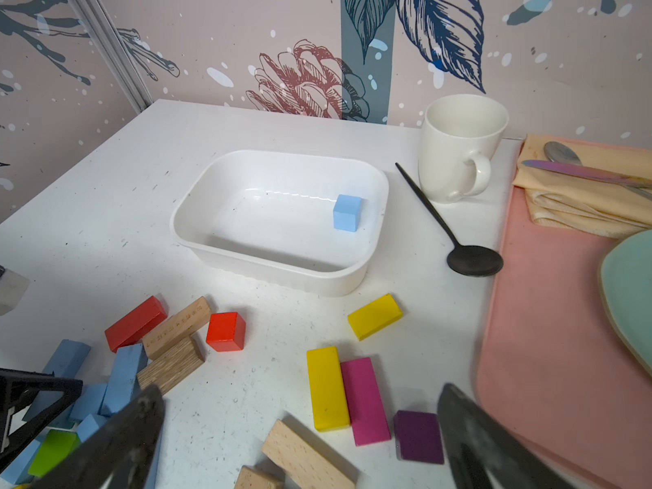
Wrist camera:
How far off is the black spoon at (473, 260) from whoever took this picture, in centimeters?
It's about 30.4 centimeters away.
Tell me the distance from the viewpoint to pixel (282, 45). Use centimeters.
The depth is 48.9 centimeters.
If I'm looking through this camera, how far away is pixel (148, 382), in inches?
Looks like 10.1 inches.
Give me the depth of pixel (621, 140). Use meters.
It's 0.428 meters away.
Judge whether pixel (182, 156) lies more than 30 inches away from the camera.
nope
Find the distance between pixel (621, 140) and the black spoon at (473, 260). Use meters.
Around 0.328 meters.
